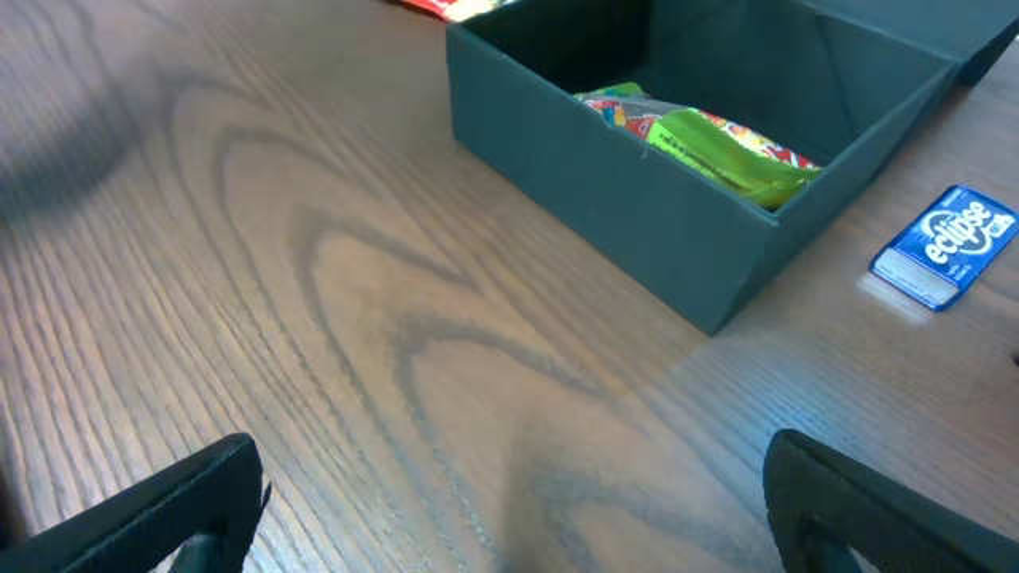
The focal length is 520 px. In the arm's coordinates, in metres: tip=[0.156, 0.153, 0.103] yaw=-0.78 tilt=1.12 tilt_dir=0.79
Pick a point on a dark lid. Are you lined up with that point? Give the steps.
Dark lid: pixel (964, 29)
Where the gripper would land, going straight down: below the image
Error right in the image ≈ 0.247 m
Error up in the image ≈ 0.252 m
Image right, in the arm's axes = (cos(yaw), sin(yaw)) = (cos(-0.78), sin(-0.78)) = (0.711, -0.703)
Image up, in the arm's axes = (-sin(yaw), cos(yaw)) = (0.703, 0.711)
Move = error right × image right + error up × image up = 0.247 × (0.711, -0.703) + 0.252 × (0.703, 0.711) = (0.353, 0.006) m
Target = tip + move = (0.156, 0.153) + (0.353, 0.006) = (0.509, 0.159) m
Length of the move = √(0.353² + 0.006²) = 0.353 m
Lined up (within 0.02 m)? 0.353 ≥ 0.02, so no
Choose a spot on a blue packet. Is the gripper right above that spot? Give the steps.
Blue packet: pixel (932, 263)
Where the gripper would land, going straight down: below the image
Error right in the image ≈ 0.212 m
Error up in the image ≈ 0.138 m
Image right, in the arm's axes = (cos(yaw), sin(yaw)) = (cos(-0.78), sin(-0.78)) = (0.711, -0.703)
Image up, in the arm's axes = (-sin(yaw), cos(yaw)) = (0.703, 0.711)
Move = error right × image right + error up × image up = 0.212 × (0.711, -0.703) + 0.138 × (0.703, 0.711) = (0.248, -0.051) m
Target = tip + move = (0.156, 0.153) + (0.248, -0.051) = (0.404, 0.102) m
Length of the move = √(0.248² + (-0.051)²) = 0.253 m
Lined up (within 0.02 m)? 0.253 ≥ 0.02, so no
